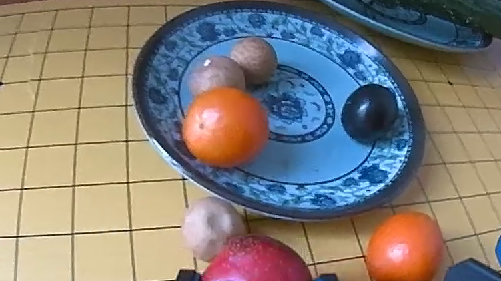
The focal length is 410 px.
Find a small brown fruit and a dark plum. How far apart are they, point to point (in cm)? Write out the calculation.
Small brown fruit: pixel (212, 226), depth: about 14.1 cm
Dark plum: pixel (370, 114), depth: about 18.6 cm
Difference in the image plane: about 8.4 cm
Depth difference = 18.6 - 14.1 = 4.5 cm
Straight-line distance = sqrt(difference in the image plane^2 + depth difference^2) = sqrt(8.4^2 + 4.5^2) = 9.5 cm
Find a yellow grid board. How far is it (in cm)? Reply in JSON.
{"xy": [3, 191], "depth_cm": 15.3}
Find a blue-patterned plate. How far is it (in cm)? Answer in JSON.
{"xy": [338, 191], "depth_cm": 17.8}
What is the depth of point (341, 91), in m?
0.22
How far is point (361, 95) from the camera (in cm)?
18.8
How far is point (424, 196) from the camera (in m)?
0.20
